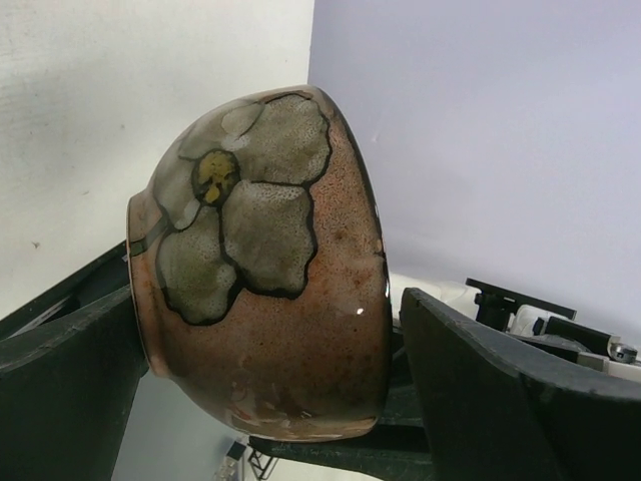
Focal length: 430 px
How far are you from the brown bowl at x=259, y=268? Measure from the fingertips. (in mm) 41 millimeters
